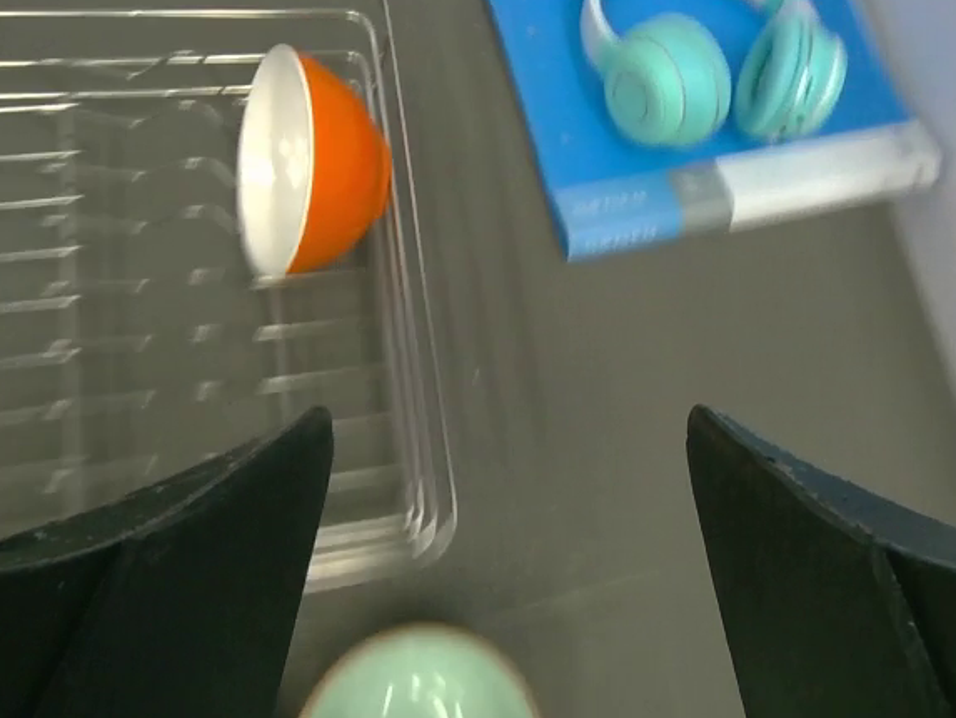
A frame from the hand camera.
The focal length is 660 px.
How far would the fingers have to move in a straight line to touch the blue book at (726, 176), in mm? 380
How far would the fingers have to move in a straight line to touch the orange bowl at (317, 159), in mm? 204
